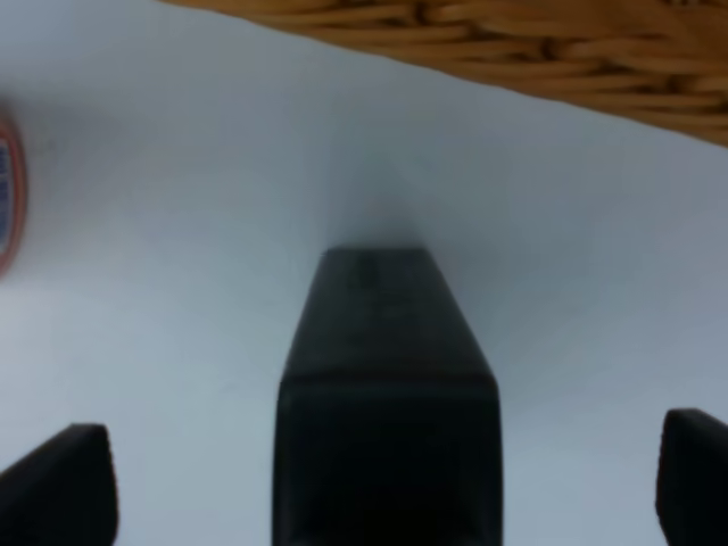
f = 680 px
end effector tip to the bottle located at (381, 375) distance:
2.4 cm.
